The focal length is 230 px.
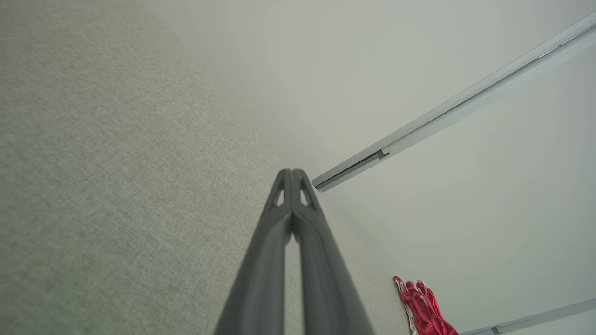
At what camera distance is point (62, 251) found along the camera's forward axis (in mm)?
124

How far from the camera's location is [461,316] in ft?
3.376

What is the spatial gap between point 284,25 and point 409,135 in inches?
18.68

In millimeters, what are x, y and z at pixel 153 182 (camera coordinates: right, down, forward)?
(-119, 17, 188)

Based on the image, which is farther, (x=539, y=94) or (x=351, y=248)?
(x=539, y=94)

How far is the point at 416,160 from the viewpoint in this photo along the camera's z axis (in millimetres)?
719

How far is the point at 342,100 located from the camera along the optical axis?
0.666 m

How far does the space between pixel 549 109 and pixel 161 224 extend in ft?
2.989

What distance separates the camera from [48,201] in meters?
0.129

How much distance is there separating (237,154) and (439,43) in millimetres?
585

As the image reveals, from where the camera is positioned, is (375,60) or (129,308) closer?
(129,308)

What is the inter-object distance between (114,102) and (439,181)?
0.834 m

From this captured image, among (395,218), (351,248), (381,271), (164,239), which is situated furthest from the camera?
(395,218)

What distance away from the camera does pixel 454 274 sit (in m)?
0.918

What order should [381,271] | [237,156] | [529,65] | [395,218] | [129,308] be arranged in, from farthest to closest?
1. [395,218]
2. [529,65]
3. [381,271]
4. [237,156]
5. [129,308]

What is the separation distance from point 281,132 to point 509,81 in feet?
2.088

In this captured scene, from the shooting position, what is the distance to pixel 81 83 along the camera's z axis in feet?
0.603

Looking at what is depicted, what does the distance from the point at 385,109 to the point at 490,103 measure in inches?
10.87

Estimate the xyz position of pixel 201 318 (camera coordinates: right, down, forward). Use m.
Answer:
(-0.070, 0.115, 0.163)

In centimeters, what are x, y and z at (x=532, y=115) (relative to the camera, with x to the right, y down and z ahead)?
(64.8, -12.6, 60.3)

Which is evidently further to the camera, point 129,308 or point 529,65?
point 529,65

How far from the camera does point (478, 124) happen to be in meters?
0.639

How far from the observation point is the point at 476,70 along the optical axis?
57.8cm
